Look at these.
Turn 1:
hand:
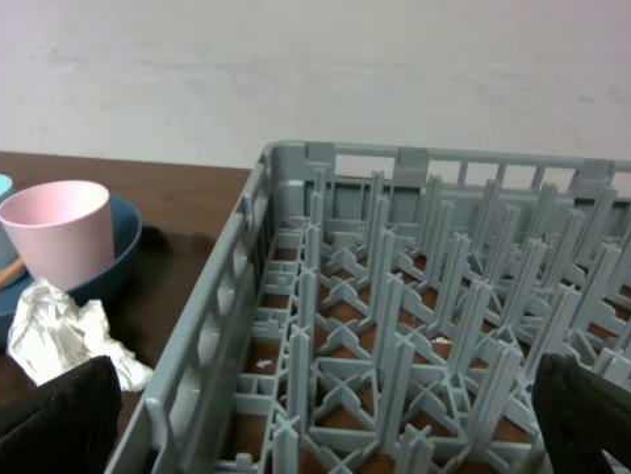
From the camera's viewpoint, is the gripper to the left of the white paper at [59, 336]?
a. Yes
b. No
b.
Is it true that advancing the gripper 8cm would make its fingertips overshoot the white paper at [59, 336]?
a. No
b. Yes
a.
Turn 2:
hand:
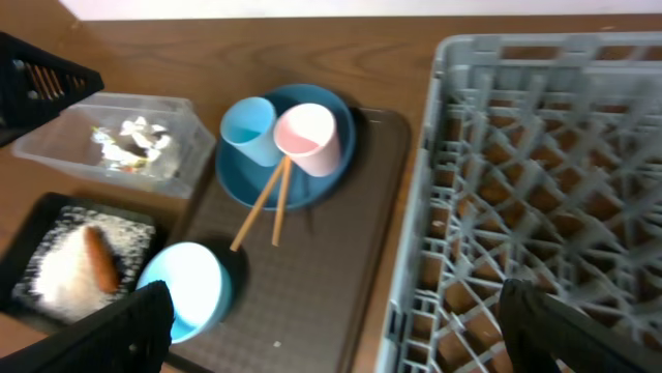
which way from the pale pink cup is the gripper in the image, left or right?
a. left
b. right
b.
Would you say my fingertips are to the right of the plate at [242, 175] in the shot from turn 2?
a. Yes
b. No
a.
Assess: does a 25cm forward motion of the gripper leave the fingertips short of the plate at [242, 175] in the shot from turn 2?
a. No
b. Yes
b.
